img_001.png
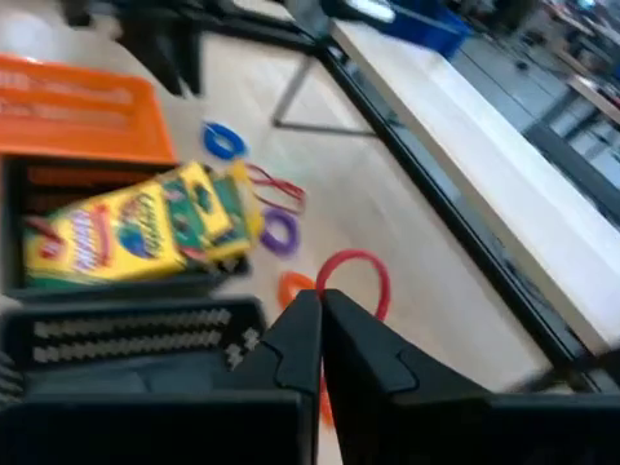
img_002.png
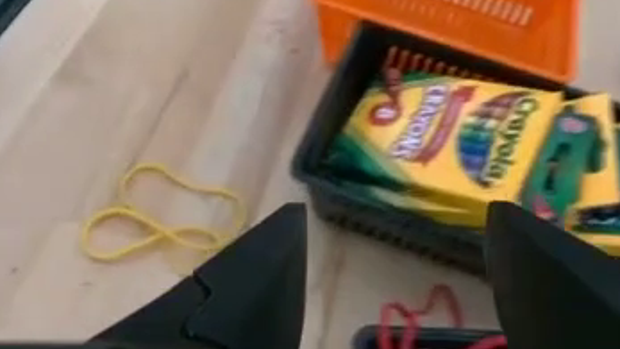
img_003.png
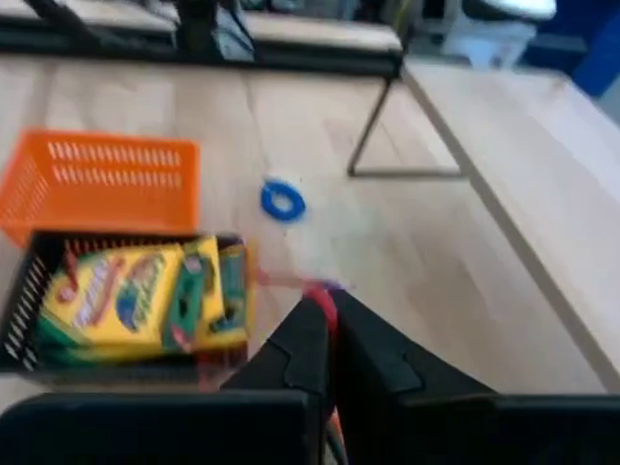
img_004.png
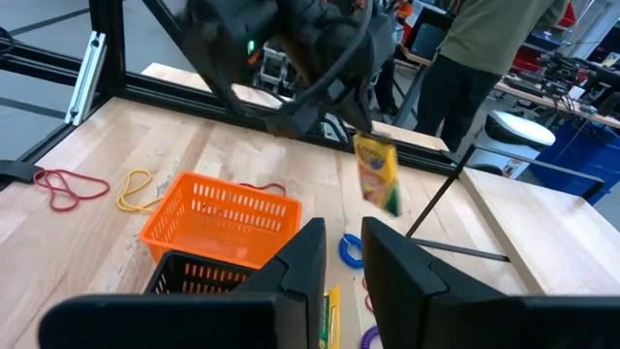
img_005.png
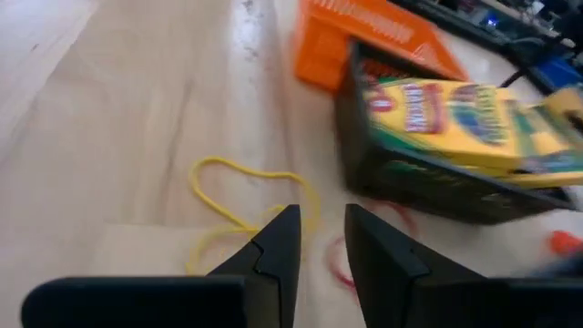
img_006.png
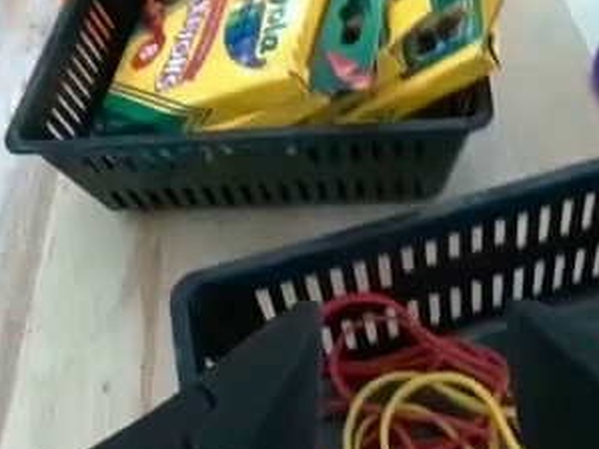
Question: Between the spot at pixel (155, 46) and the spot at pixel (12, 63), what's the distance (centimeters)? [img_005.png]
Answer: roughly 7.8 cm

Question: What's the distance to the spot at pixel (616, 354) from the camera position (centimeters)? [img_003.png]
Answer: roughly 23.1 cm

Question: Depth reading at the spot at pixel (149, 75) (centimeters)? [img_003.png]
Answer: roughly 54.0 cm

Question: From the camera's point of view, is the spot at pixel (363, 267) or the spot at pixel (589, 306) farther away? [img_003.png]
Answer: the spot at pixel (363, 267)

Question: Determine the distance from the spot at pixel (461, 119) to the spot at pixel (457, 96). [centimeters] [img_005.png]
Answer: roughly 2.4 cm

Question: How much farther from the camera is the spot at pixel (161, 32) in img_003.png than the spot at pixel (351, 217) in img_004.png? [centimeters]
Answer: 7.5 cm

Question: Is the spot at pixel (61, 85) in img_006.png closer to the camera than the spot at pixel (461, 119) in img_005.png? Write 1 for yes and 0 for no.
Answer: 0

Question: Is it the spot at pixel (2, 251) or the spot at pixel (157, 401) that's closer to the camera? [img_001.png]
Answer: the spot at pixel (157, 401)

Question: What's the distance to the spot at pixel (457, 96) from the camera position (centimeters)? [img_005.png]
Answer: roughly 19.8 cm

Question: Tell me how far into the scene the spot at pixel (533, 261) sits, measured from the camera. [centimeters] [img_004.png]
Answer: roughly 29.2 cm

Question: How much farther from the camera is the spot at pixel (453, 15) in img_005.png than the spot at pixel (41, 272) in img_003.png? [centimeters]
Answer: 30.6 cm

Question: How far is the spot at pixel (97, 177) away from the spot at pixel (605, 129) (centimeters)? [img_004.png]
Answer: roughly 338.0 cm

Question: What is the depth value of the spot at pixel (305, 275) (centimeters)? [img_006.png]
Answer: roughly 17.6 cm

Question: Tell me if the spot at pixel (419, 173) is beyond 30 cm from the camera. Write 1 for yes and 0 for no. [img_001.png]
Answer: 1

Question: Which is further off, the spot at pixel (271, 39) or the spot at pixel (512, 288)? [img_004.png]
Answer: the spot at pixel (512, 288)

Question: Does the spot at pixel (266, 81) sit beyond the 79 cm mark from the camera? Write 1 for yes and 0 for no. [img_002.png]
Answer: 0

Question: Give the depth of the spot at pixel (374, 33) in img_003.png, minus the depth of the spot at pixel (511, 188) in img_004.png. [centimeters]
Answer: 36.6 cm

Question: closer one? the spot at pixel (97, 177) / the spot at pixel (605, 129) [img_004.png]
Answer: the spot at pixel (97, 177)

